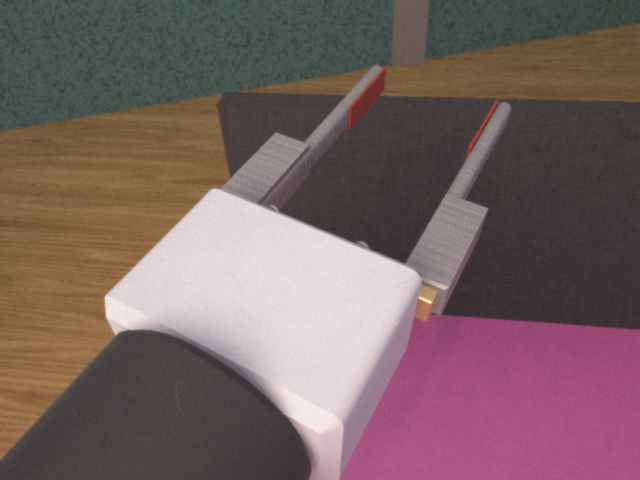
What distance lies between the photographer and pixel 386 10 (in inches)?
87.49

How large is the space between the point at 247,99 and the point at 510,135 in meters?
0.18

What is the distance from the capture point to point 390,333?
154mm

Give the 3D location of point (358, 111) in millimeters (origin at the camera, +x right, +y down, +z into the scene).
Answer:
(18, -60, 259)

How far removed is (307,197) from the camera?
43.5cm

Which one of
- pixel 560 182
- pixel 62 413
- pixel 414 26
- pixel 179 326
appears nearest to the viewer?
pixel 62 413

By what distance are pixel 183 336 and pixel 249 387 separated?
27 mm

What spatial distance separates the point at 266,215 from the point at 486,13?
2485 mm

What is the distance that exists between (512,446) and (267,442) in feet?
1.08

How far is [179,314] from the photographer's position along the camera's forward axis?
0.508 feet

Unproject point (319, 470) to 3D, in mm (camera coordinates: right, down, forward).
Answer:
(0, 65, 157)

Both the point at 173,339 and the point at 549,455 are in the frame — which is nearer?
the point at 173,339

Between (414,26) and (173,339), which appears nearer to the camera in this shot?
(173,339)

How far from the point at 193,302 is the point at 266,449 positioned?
0.05m

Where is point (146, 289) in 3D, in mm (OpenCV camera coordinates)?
(-50, 14, 161)

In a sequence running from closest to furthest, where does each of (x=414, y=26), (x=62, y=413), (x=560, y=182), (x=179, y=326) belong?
1. (x=62, y=413)
2. (x=179, y=326)
3. (x=560, y=182)
4. (x=414, y=26)

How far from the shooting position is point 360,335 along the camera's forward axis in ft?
0.49

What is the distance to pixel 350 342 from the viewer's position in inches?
5.87

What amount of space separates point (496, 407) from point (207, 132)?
5.770 feet

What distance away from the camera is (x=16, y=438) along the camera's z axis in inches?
44.00

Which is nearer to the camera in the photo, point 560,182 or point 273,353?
point 273,353

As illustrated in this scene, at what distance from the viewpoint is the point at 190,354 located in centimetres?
13.4

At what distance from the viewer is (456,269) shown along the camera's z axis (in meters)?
0.18
